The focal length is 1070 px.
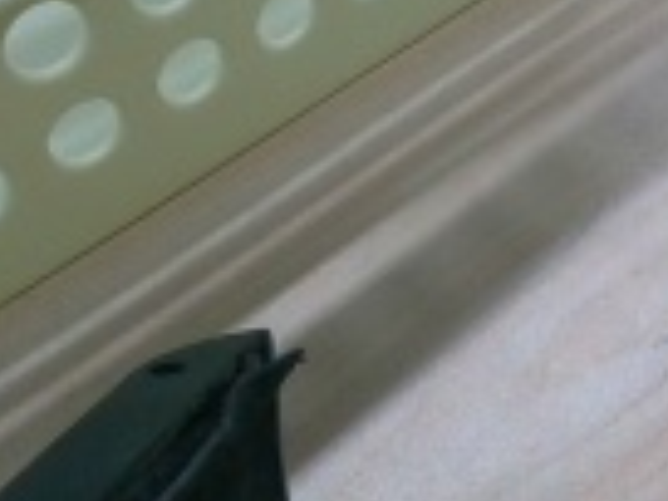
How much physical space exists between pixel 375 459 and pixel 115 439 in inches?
2.33

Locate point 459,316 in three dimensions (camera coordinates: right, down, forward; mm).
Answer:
(17, 9, 145)

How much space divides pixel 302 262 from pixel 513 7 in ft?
0.195

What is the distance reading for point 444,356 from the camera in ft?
0.465

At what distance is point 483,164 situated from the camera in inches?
6.27

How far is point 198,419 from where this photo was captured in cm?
8.5

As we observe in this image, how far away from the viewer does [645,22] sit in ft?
0.571

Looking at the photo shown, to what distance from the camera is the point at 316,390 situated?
14.1 centimetres

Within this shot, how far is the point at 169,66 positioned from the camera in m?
0.141

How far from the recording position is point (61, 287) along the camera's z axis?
15.3cm

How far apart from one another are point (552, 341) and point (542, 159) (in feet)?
0.103

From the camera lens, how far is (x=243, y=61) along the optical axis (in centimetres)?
14.9

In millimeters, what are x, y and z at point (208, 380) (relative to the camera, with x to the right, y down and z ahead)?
(-9, 10, 89)

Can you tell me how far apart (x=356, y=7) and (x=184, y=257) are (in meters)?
0.042

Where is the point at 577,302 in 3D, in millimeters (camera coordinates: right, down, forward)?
(34, 7, 145)

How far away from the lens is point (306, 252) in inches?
6.03
